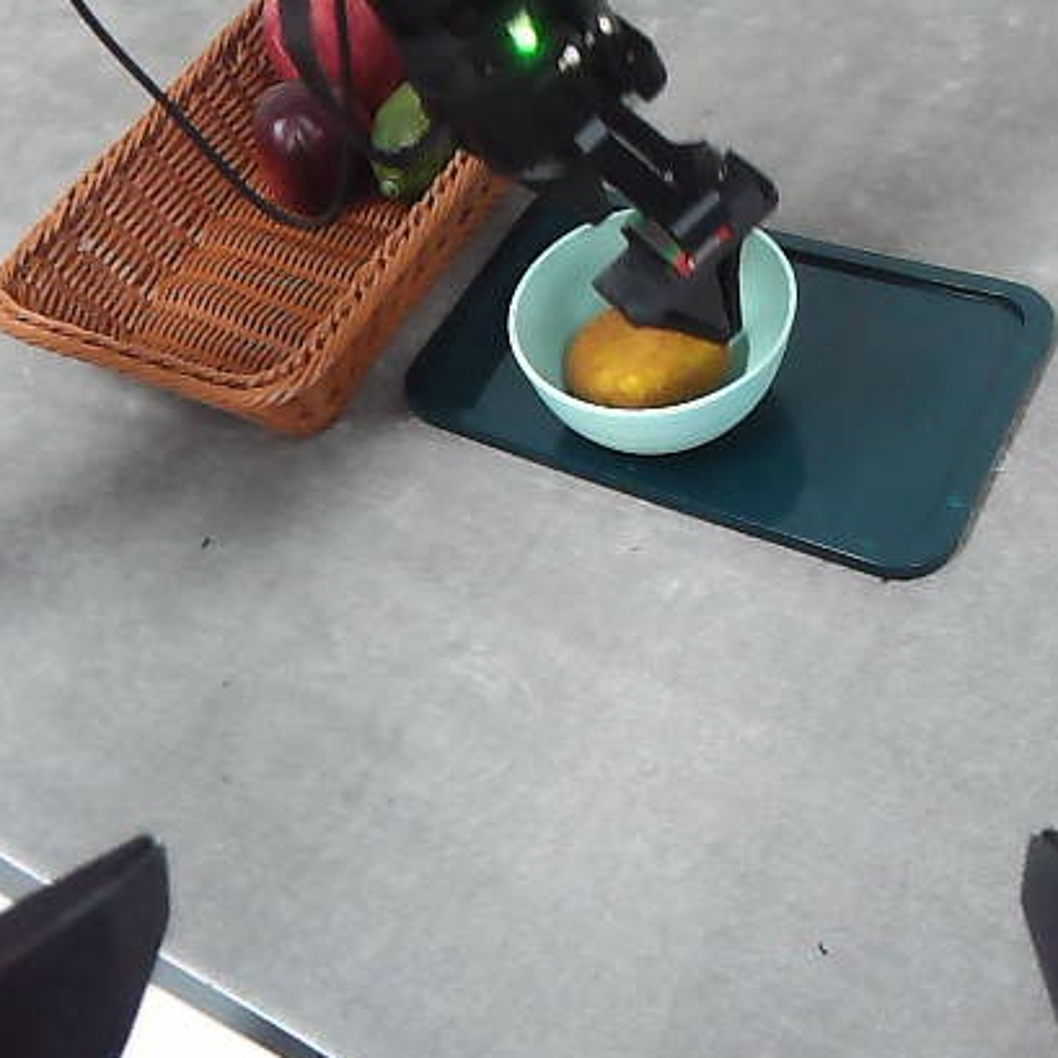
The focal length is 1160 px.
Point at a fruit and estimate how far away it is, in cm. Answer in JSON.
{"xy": [622, 363], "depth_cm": 48.4}
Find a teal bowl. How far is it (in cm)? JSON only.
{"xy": [554, 303], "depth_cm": 50.5}
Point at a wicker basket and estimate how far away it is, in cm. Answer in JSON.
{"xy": [156, 278], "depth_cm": 61.2}
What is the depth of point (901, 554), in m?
0.465
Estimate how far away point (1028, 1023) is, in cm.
37.3
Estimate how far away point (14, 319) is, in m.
0.536
